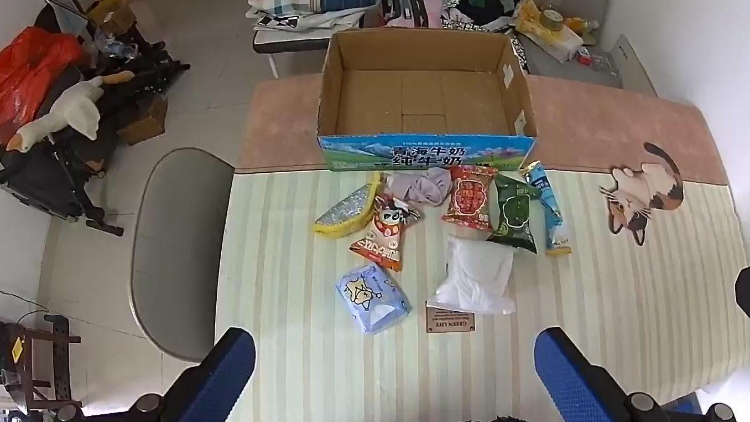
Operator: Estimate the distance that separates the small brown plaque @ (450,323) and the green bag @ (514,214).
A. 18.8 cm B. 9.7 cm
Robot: A. 18.8 cm
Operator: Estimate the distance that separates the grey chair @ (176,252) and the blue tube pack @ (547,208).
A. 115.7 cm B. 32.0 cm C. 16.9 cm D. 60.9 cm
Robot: D. 60.9 cm
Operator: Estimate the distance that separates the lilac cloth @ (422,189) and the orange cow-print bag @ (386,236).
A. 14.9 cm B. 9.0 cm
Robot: B. 9.0 cm
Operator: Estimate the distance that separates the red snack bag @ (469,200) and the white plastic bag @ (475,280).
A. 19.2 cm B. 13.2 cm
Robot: B. 13.2 cm
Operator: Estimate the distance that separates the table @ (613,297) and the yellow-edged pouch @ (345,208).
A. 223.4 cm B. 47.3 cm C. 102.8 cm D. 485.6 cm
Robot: B. 47.3 cm
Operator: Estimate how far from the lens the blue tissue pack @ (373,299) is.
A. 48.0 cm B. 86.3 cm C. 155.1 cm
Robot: A. 48.0 cm
